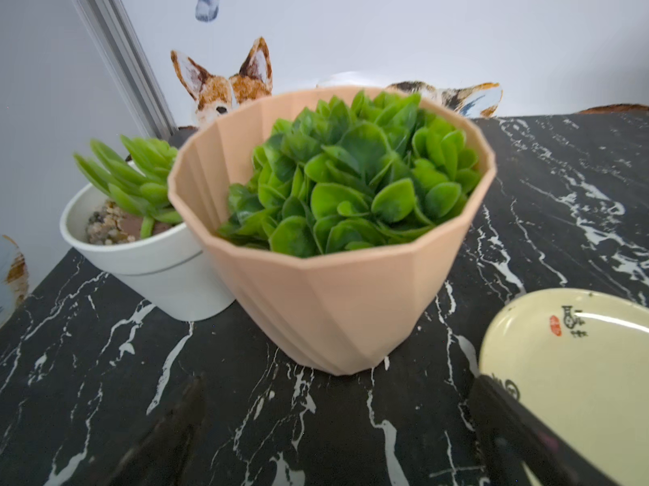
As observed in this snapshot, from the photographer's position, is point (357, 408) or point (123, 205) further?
point (357, 408)

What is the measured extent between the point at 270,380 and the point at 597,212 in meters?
0.315

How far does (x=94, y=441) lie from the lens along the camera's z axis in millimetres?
157

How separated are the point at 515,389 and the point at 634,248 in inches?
7.02

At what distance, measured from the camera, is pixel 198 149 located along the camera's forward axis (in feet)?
0.429

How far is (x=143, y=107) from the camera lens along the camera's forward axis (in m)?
0.422

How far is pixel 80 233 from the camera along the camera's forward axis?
0.159m

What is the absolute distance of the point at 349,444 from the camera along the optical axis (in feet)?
0.469

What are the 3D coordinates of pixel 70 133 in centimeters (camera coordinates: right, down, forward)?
(-28.9, -11.8, 32.9)

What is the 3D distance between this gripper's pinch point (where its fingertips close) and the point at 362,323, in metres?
0.024

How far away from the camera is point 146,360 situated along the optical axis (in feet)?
0.607

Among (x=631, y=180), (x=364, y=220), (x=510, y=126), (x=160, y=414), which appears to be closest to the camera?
(x=160, y=414)

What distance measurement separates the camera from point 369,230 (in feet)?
0.317

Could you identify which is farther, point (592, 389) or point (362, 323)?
point (592, 389)

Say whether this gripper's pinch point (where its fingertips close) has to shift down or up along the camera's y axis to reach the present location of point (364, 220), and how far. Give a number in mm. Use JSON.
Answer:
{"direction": "up", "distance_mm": 56}

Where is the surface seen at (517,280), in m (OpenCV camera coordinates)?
(0.147, 0.027, 0.197)

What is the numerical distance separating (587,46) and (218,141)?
1.726 feet

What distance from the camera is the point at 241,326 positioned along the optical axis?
0.638 ft

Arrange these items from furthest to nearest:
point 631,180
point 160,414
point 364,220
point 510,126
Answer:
point 510,126, point 631,180, point 364,220, point 160,414

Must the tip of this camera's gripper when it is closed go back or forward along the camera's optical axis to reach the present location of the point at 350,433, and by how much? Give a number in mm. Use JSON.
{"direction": "forward", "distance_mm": 50}

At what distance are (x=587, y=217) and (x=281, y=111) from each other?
0.283m

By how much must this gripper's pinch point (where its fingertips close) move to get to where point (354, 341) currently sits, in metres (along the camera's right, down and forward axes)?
(0.007, -0.008, 0.024)

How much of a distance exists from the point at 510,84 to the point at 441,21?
0.143m

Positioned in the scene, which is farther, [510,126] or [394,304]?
[510,126]

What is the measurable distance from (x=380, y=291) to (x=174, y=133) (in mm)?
488

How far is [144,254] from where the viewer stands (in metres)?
0.138

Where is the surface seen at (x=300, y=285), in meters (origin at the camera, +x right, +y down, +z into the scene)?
(-0.007, 0.012, 0.084)
